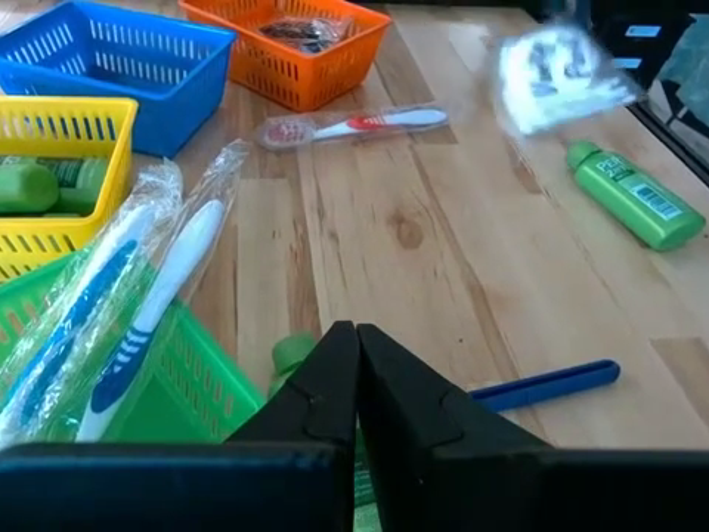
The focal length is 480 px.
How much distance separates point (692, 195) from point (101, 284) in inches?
15.77

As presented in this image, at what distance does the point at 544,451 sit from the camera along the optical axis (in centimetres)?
3.7

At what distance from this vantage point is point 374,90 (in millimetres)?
425

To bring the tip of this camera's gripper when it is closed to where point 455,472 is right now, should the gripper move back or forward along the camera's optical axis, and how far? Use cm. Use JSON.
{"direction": "back", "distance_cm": 5.8}

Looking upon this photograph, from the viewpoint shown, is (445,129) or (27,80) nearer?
(27,80)

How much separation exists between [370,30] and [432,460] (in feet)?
1.268

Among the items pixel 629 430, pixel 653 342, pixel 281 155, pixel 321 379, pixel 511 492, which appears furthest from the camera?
pixel 281 155

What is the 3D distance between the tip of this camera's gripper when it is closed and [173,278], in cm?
9.8

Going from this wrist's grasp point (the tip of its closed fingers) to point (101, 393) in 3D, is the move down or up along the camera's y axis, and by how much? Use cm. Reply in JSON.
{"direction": "down", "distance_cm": 2.5}

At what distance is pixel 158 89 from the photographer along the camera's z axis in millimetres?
380

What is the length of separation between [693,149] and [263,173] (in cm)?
35.4

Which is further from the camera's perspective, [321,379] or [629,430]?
[629,430]

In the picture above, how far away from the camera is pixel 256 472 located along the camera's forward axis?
0.110 feet

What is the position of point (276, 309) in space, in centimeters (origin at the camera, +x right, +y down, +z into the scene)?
(-4.2, 2.3, 25.2)

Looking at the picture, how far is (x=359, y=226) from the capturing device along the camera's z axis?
30.4 centimetres

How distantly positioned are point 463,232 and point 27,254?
0.246m

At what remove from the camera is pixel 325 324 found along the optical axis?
25.0 cm

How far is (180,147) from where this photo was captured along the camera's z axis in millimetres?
331

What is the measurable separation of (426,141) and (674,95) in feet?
7.194

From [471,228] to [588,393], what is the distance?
120 mm

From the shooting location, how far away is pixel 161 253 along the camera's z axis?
179 millimetres

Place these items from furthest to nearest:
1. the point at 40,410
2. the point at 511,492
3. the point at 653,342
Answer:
1. the point at 653,342
2. the point at 40,410
3. the point at 511,492

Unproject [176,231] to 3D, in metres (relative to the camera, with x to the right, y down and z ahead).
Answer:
(-0.071, -0.014, 0.186)

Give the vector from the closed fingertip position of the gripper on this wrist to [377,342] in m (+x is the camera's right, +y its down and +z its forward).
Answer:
(0.004, -0.005, -0.018)

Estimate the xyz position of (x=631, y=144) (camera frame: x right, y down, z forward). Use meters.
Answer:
(0.225, -0.100, 0.412)

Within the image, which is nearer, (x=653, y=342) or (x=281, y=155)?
(x=653, y=342)

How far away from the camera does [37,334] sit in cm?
15.5
